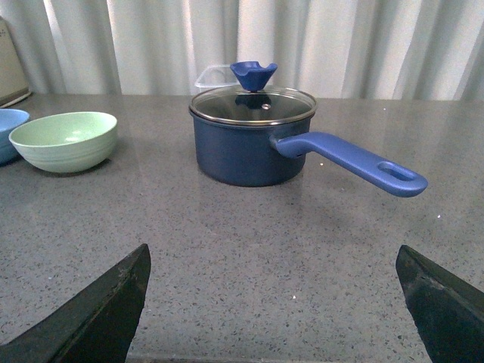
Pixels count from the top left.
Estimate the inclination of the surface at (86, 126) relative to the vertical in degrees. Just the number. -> 15
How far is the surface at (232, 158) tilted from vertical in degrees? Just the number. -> 4
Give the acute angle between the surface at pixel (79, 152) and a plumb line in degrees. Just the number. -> 17
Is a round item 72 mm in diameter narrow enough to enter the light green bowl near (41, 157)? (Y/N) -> Y
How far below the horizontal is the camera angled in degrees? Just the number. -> 30
